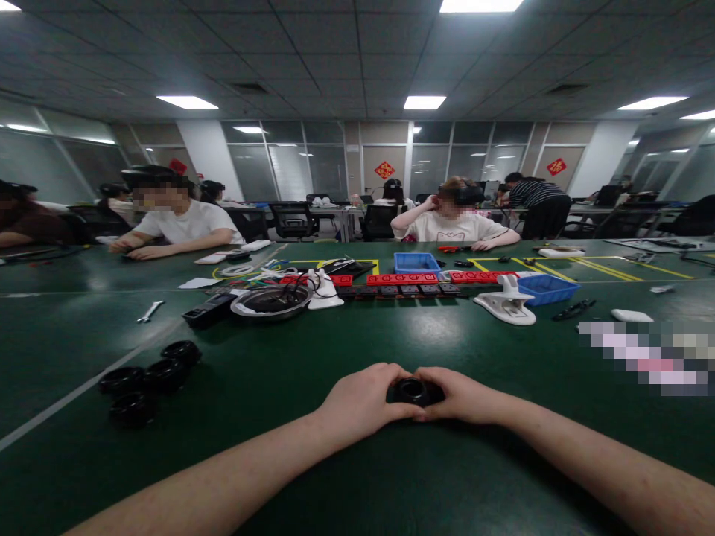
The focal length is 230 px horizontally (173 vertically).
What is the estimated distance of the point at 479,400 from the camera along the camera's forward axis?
0.239m

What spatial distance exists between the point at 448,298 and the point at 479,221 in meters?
0.884

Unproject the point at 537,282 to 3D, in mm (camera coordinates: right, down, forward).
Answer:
(503, 53, 600)

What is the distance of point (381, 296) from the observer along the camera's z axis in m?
0.582

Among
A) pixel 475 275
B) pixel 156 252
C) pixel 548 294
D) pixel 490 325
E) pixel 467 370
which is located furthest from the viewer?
pixel 156 252

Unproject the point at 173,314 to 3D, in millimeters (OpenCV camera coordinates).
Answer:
(-418, 144, 575)

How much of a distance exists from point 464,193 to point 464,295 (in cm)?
78.0

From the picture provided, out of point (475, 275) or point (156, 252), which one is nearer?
point (475, 275)

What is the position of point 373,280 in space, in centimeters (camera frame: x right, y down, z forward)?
(4.8, 4.7, 63.2)

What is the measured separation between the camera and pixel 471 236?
124.5cm

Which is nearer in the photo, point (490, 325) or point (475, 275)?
point (490, 325)

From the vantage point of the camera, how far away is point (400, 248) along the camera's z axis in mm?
1233

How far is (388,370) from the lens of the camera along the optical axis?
271 mm

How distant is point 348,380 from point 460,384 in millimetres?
136

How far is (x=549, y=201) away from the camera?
277.2cm

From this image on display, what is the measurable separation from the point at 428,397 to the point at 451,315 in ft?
0.910

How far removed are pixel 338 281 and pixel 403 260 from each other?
1.001 feet

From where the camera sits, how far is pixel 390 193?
7.695ft

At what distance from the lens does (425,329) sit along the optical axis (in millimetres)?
456

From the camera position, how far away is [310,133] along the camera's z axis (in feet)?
16.334

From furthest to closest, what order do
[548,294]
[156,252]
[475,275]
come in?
1. [156,252]
2. [475,275]
3. [548,294]

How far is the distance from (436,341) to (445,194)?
1.068 m
